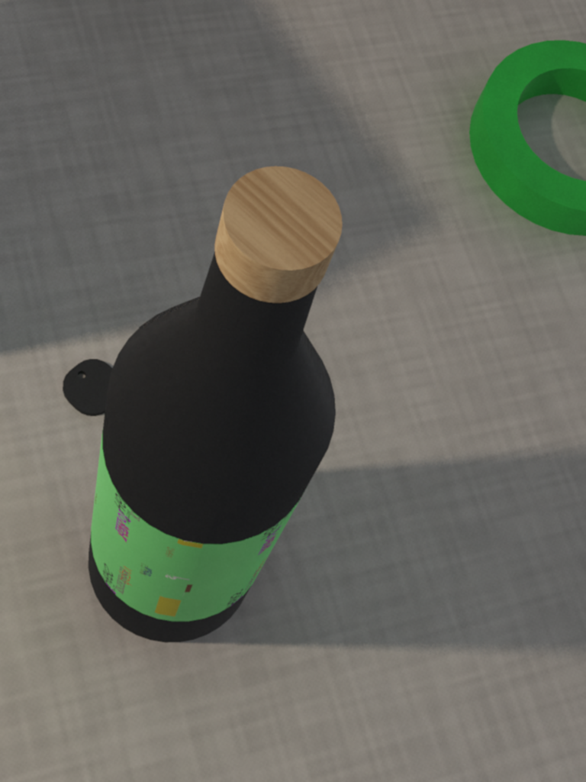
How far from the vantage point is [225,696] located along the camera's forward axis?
562mm

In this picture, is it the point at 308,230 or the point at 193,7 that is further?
the point at 193,7

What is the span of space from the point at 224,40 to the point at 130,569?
348mm

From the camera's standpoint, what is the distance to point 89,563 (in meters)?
0.563

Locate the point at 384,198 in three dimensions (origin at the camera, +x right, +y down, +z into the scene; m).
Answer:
(0.050, -0.105, 0.686)

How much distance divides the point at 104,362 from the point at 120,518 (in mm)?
176

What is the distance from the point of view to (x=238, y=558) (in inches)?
18.02

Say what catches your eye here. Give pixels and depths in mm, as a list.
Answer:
- bottle [217,418]: 374 mm

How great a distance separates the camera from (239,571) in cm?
47.9

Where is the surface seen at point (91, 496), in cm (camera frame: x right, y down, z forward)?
(-9.4, 4.9, 58.8)

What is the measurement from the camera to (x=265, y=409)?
1.225 ft

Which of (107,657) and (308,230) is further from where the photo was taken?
(107,657)

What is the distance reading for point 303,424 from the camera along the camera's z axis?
1.285 feet

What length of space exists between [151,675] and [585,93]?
41.8 centimetres

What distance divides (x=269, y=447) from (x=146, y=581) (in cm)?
12.7

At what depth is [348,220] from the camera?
676 millimetres

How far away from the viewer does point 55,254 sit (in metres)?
0.636

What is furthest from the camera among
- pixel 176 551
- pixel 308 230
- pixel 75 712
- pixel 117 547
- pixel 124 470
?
pixel 75 712
